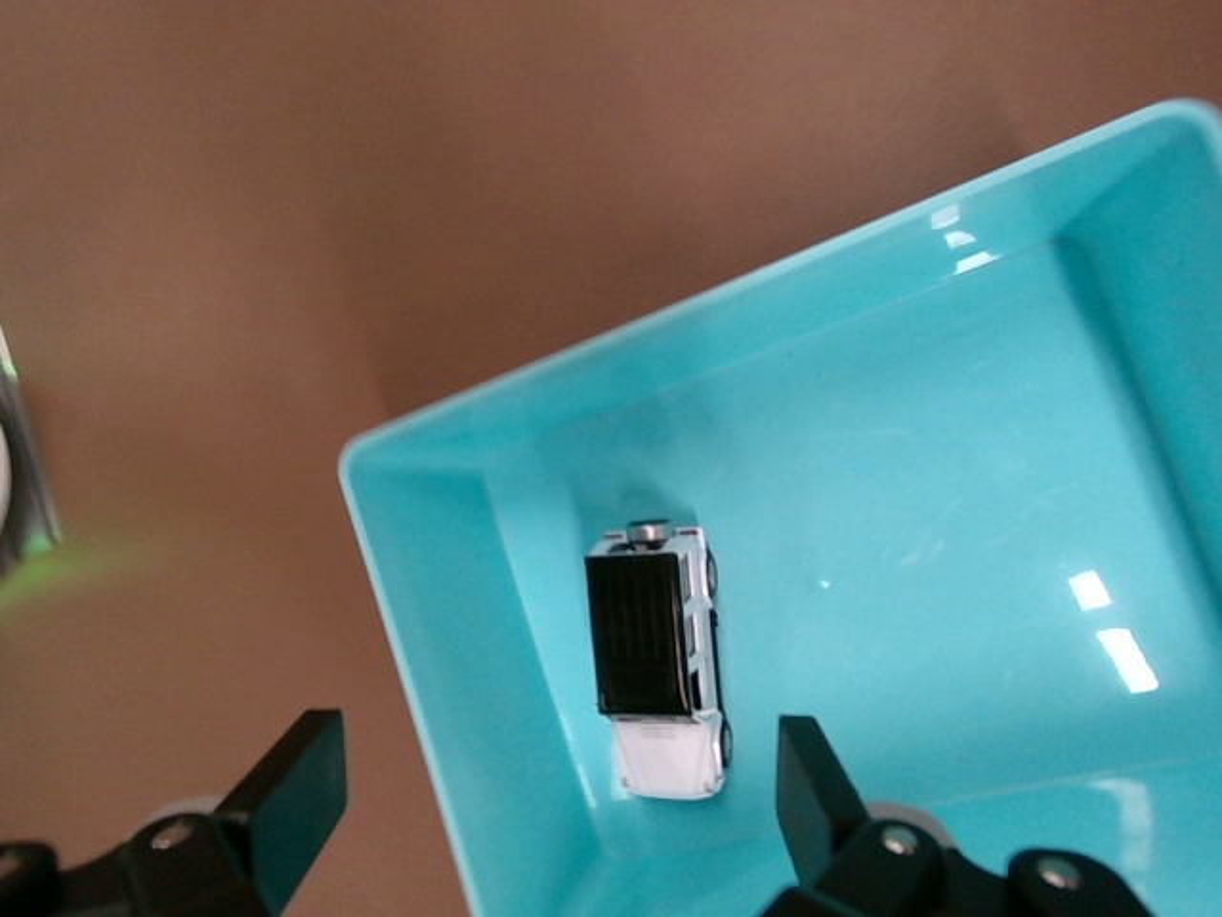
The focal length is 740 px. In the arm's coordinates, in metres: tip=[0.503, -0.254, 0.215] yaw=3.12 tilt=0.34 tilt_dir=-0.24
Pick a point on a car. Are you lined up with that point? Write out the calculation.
Car: at (652, 572)
Going straight down, the gripper lands at: (730, 563)
Error right in the picture ~ -0.025 m
Error up in the picture ~ 0.003 m
Picture right, in the arm's axes = (cos(yaw), sin(yaw)) = (cos(3.12), sin(3.12)) = (-1.000, 0.022)
Picture up, in the arm's axes = (-sin(yaw), cos(yaw)) = (-0.022, -1.000)
Move = error right * picture right + error up * picture up = -0.025 * (-1.000, 0.022) + 0.003 * (-0.022, -1.000) = (0.025, -0.004) m
Goal = tip + move = (0.503, -0.254) + (0.025, -0.004) = (0.528, -0.258) m
Distance to move = sqrt(0.025**2 + (-0.004)**2) = 0.025 m
Lined up (within 0.02 m)? 0.025 >= 0.02, so no
